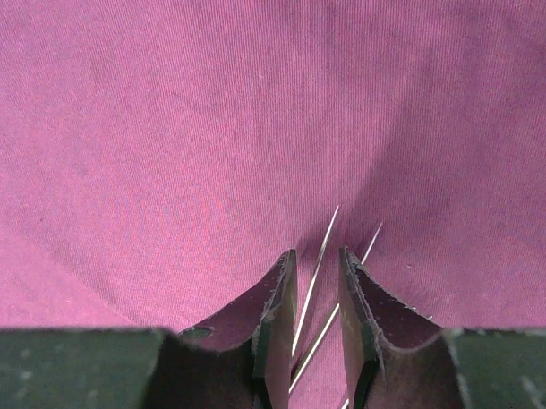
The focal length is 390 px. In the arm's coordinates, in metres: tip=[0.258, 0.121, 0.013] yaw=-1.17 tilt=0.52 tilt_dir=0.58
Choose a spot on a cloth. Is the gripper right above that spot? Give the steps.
Cloth: at (168, 129)
Where the gripper would land: (318, 254)
Error right in the image: about -0.054 m
Error up in the image: about 0.049 m
Image right, in the arm's axes = (cos(yaw), sin(yaw)) = (cos(-1.17), sin(-1.17)) = (0.390, -0.921)
Image up, in the arm's axes = (-sin(yaw), cos(yaw)) = (0.921, 0.390)
Move = error right * image right + error up * image up = -0.054 * (0.390, -0.921) + 0.049 * (0.921, 0.390) = (0.024, 0.069) m
Goal = tip + move = (0.258, 0.121) + (0.024, 0.069) = (0.282, 0.190) m
Length of the move = sqrt(0.024^2 + 0.069^2) = 0.073 m
Lined up (within 0.02 m)? 0.073 >= 0.02, so no
